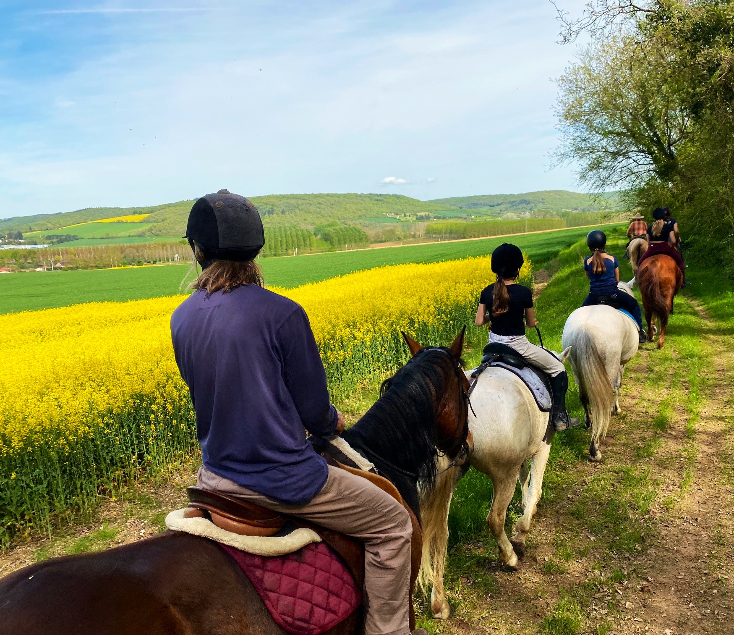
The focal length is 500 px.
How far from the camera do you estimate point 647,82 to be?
22.5m

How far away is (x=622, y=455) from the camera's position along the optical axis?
6.00 m

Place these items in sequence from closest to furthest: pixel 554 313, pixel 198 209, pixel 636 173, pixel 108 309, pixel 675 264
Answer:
pixel 198 209, pixel 675 264, pixel 554 313, pixel 108 309, pixel 636 173

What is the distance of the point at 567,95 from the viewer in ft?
90.0

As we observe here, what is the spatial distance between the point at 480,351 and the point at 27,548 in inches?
350

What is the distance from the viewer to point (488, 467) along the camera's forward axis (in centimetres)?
404

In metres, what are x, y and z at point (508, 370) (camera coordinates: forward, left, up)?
(4.29, -1.21, -0.45)

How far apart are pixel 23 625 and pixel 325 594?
994mm

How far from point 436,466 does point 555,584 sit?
1.94 meters

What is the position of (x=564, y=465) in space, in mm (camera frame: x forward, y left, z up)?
(5930, -2332, -1744)

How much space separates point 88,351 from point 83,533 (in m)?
5.16

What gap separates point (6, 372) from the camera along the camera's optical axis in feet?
27.0

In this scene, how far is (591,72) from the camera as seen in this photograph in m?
26.2

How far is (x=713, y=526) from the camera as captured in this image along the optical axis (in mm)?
4516

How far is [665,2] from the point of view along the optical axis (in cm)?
1451

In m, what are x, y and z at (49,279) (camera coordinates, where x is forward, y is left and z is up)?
(57.31, 36.25, 4.34)

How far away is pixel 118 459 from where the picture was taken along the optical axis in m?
6.65

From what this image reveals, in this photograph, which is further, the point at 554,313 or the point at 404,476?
the point at 554,313

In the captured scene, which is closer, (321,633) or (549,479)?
(321,633)

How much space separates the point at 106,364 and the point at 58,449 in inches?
109

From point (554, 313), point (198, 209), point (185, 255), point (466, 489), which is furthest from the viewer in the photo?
point (185, 255)

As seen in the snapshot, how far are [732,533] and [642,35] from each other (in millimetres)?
18668

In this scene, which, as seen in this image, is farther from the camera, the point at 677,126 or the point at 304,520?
the point at 677,126
